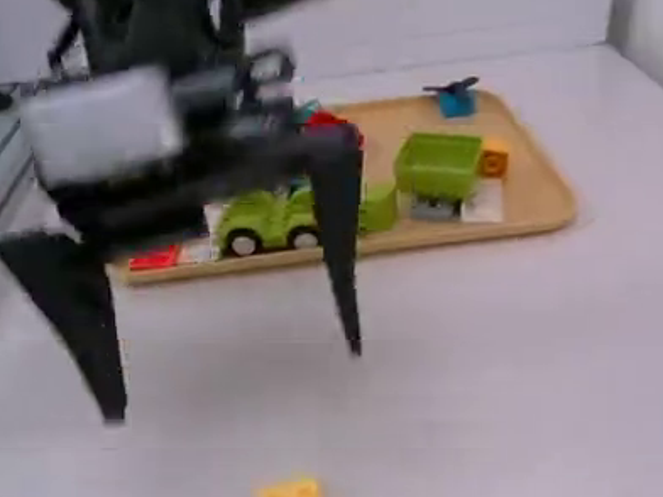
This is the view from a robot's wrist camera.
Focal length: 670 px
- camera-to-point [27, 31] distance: 0.785 meters.
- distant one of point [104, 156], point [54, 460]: Point [54, 460].
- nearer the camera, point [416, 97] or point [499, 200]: Point [499, 200].
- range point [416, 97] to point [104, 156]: 0.569 meters.
